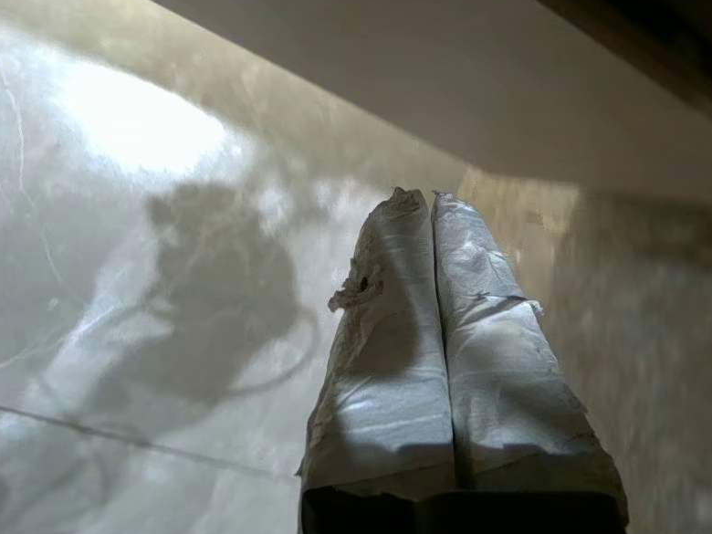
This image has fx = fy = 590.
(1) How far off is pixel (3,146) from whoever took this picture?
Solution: 53.6 cm
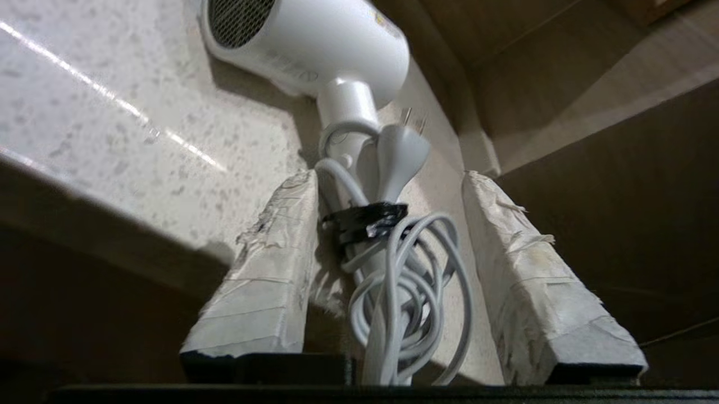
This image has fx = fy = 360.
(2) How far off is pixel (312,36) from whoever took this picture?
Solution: 19.6 cm
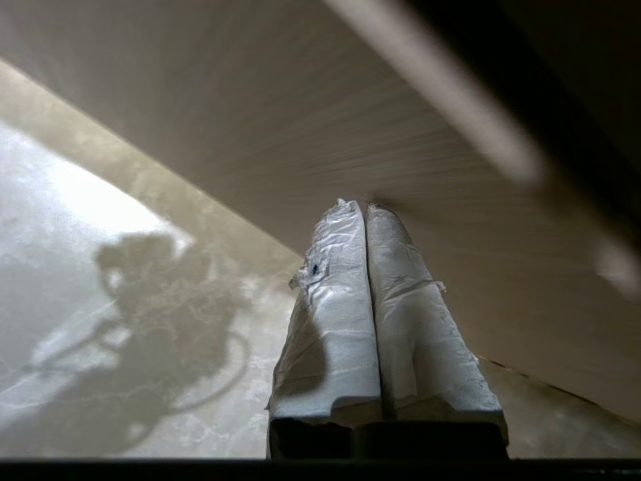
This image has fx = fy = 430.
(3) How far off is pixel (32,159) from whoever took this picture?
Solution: 43.9 cm
